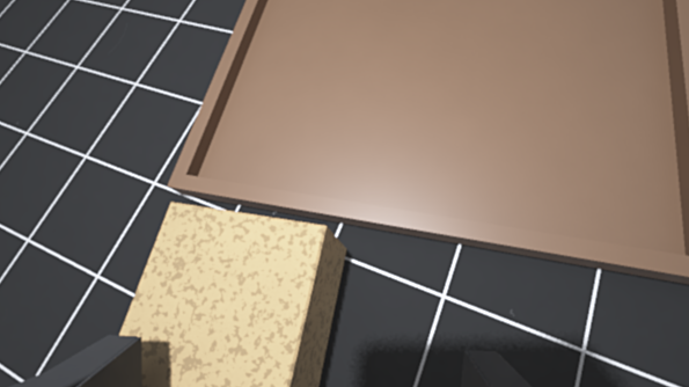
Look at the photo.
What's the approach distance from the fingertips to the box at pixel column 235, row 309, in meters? 0.012m
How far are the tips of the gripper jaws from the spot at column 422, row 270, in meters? 0.068m
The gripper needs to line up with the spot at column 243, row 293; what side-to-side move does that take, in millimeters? left by 22mm
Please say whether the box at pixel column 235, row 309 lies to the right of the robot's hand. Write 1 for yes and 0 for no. 0
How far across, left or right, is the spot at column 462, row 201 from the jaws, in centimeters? right by 6.6cm
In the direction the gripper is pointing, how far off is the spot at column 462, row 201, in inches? 2.1in
